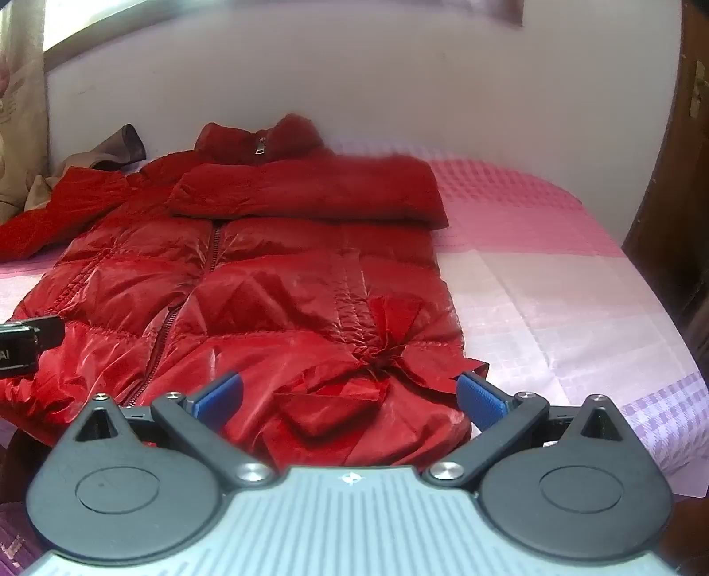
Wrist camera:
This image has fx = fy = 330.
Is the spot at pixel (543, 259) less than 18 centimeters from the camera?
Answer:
No
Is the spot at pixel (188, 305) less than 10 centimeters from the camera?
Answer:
No
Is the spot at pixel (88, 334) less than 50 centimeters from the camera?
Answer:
Yes
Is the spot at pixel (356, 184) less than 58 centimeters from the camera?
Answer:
Yes
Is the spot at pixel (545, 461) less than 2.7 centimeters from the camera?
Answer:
No
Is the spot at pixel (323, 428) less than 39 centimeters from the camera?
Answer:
Yes
